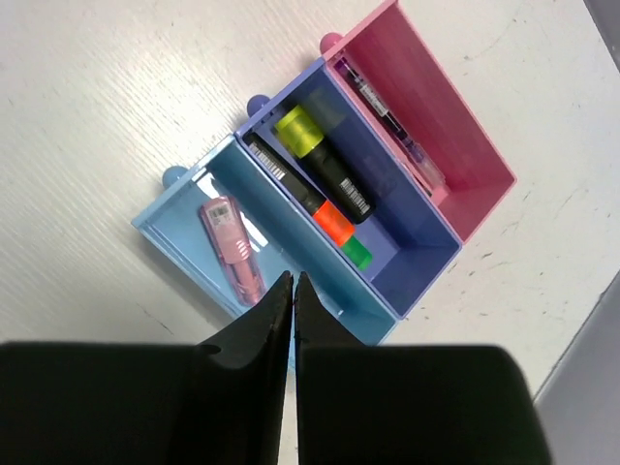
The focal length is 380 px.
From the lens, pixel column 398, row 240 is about 33.6 centimetres away.
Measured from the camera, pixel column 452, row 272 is 36.7 centimetres away.
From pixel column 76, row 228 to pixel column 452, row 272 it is 32.0 centimetres.
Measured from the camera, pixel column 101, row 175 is 25.8 centimetres away.
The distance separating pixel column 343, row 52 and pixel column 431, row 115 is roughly 9.0 centimetres.
